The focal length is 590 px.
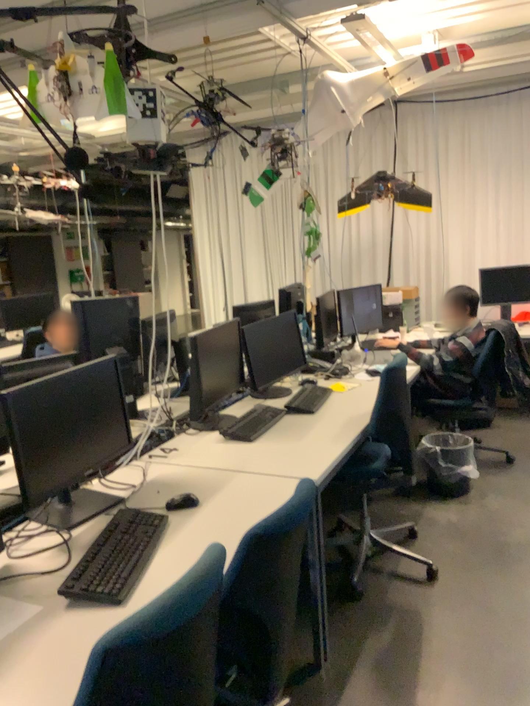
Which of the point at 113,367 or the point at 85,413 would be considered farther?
the point at 113,367

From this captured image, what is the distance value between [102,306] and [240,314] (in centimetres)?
80

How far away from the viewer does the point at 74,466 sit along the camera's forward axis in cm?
196

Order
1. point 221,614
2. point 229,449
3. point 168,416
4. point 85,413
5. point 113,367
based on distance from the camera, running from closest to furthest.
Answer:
point 221,614 < point 85,413 < point 113,367 < point 229,449 < point 168,416

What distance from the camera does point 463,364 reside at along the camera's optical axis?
387 cm

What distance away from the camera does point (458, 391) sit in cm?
392

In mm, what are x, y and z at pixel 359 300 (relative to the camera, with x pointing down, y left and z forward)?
(-352, -750, 4652)

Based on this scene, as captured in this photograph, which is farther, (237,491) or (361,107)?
(361,107)

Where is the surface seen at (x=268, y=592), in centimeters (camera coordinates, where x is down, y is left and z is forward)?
(60, -1, 143)

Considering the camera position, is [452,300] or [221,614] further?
[452,300]

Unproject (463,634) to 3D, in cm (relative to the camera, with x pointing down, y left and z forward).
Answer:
(115, -79, 233)

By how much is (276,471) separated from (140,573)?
2.60 feet

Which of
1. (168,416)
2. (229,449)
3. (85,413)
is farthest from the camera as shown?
(168,416)

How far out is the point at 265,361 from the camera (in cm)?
329

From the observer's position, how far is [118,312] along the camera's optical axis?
297 centimetres

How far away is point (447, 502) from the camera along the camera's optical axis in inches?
138

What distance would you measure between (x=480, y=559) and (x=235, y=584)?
75.5 inches

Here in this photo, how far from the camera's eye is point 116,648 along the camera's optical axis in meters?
0.90

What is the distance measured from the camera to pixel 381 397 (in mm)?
2652

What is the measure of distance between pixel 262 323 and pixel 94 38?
171cm

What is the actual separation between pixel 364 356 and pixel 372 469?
4.49 ft

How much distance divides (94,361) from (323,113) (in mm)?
2788

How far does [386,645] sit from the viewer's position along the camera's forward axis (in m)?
2.30
